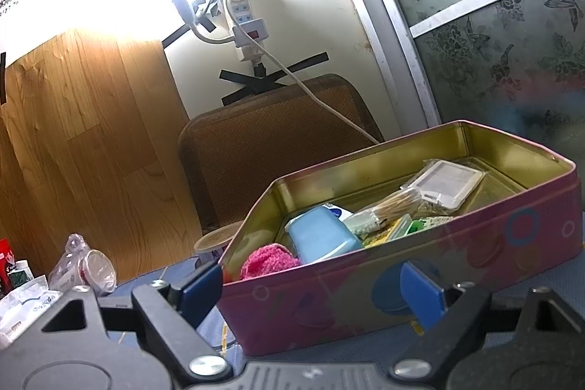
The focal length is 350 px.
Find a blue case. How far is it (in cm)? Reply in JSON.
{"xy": [320, 237], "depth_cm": 29.1}
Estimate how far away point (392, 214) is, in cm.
34.3
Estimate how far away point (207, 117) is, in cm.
63.9
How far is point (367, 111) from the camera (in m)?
0.669
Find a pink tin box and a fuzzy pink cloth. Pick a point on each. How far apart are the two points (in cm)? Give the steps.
Pink tin box: at (518, 224), depth ~ 20.3 cm
Fuzzy pink cloth: at (271, 258), depth ~ 28.9 cm
Gap in the image plane ~ 17.8 cm
Depth gap = 28.9 - 20.3 = 8.6 cm
Distance = sqrt(gap in the image plane**2 + depth gap**2) = sqrt(17.8**2 + 8.6**2) = 19.8 cm
